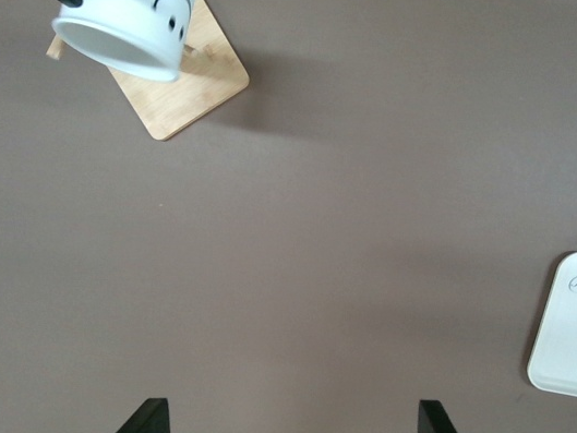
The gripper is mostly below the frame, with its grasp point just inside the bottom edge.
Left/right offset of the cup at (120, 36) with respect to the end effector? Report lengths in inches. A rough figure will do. left 5 inches
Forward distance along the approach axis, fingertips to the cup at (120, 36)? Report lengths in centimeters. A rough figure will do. 16 centimeters
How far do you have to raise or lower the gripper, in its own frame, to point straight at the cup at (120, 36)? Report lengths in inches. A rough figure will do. up 8 inches
